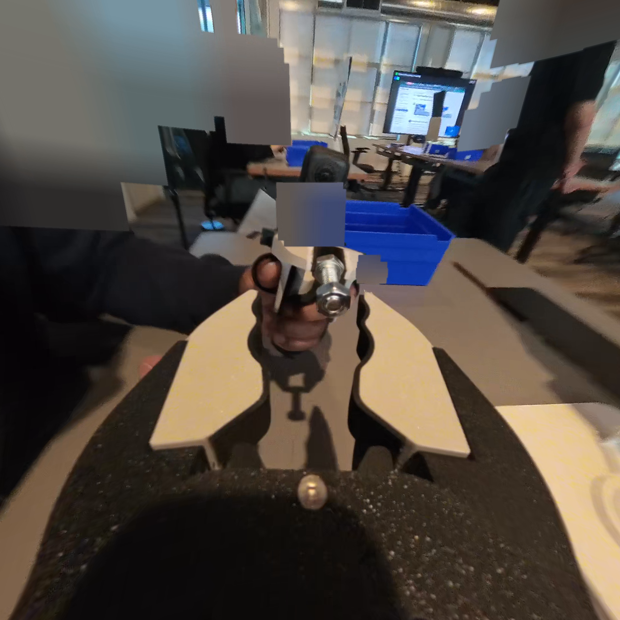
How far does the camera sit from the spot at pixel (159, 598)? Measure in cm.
3.8 cm

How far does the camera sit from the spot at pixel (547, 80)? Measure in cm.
108.5 cm

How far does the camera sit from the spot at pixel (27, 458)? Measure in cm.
22.2 cm

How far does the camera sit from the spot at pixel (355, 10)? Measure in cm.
456.6 cm

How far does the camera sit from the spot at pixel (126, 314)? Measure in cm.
34.8 cm

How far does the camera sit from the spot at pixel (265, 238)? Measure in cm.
21.0 cm

